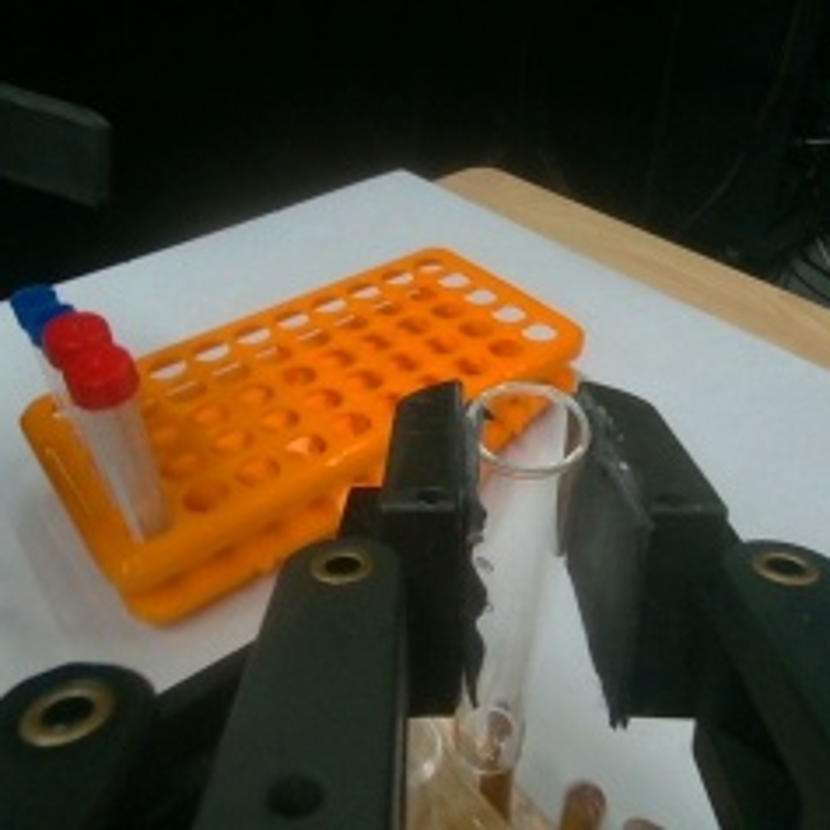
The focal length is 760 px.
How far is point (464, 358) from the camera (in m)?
0.362
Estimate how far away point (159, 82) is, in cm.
104.0
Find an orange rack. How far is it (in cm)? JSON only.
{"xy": [271, 393], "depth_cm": 34.7}
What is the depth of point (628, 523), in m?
0.078
